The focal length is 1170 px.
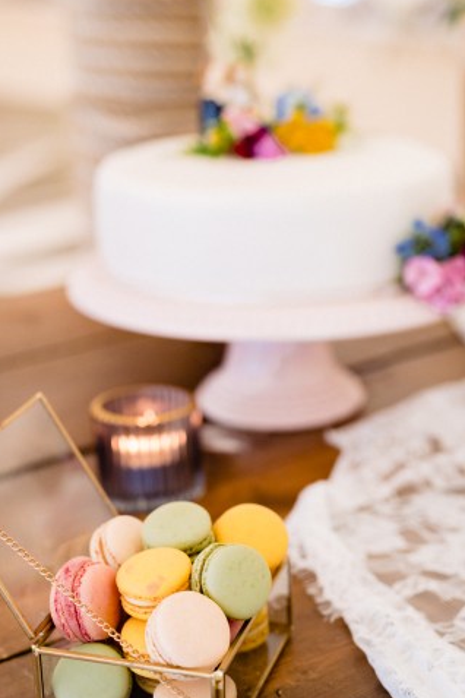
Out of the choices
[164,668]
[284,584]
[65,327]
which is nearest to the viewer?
[164,668]

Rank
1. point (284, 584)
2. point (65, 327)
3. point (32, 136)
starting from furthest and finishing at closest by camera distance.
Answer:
point (32, 136), point (65, 327), point (284, 584)

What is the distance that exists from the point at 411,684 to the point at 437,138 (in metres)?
3.36

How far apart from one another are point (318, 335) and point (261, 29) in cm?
54

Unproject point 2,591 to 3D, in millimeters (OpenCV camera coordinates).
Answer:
(-166, 175, 844)

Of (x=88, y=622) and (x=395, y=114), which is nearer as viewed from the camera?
(x=88, y=622)

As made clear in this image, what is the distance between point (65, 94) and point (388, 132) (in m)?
3.38

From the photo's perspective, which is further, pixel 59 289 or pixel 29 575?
pixel 59 289

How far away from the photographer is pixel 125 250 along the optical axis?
145cm

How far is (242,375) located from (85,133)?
31.6 inches

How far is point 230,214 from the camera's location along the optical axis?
1.33 meters

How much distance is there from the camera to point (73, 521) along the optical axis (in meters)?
0.99

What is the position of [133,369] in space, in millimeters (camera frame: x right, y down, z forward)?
(-140, 29, 1658)

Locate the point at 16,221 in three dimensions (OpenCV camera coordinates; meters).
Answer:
(-0.50, -0.30, 2.71)

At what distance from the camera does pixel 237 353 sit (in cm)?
152

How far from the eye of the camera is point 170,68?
6.72 ft

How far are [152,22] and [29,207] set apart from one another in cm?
94

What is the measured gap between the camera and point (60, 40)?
20.9 ft

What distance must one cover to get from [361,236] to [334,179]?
7 cm

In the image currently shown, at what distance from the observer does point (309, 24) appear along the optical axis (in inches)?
236

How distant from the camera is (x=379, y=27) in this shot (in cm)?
560

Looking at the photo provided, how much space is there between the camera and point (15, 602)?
86 cm

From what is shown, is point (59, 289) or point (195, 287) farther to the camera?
point (59, 289)
